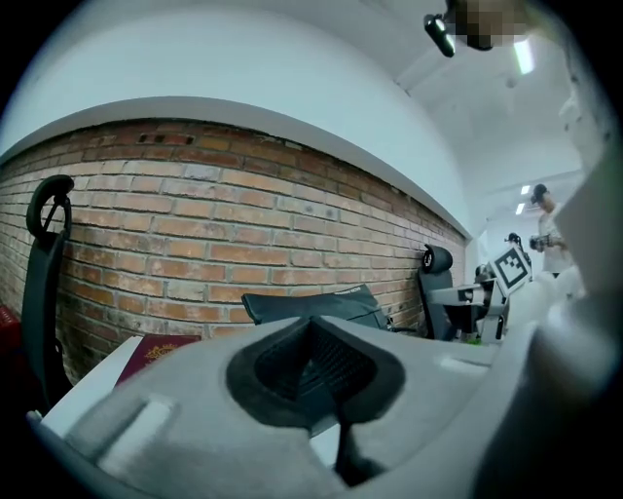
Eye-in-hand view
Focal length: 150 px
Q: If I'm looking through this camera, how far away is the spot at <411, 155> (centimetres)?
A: roughly 62.5 centimetres
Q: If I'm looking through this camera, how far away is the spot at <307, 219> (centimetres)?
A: roughly 49.7 centimetres
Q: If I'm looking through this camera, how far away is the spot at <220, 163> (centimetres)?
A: roughly 37.5 centimetres
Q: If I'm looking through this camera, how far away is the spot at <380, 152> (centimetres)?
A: roughly 50.3 centimetres
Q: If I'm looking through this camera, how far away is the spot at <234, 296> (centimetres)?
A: roughly 37.6 centimetres
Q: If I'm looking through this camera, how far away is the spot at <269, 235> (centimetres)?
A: roughly 43.5 centimetres
